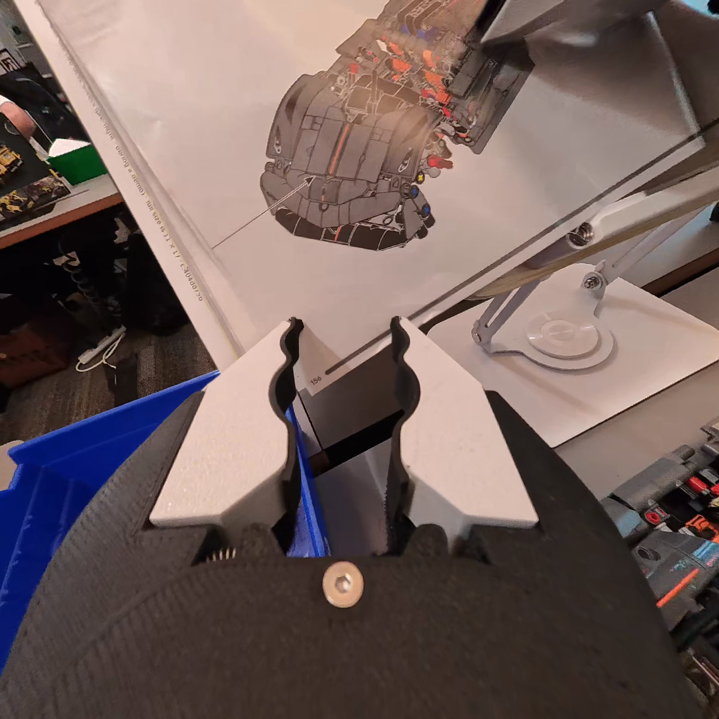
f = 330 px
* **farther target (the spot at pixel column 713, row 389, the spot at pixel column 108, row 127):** spot at pixel column 713, row 389
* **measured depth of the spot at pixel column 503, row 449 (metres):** 0.08
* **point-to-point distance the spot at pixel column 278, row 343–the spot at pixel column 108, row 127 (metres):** 0.14
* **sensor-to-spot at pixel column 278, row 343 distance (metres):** 0.11
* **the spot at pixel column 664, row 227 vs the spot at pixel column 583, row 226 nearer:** spot at pixel column 583, row 226
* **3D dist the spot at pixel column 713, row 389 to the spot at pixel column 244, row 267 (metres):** 0.38
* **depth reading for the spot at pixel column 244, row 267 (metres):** 0.15
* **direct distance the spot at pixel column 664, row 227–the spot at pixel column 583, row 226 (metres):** 0.19
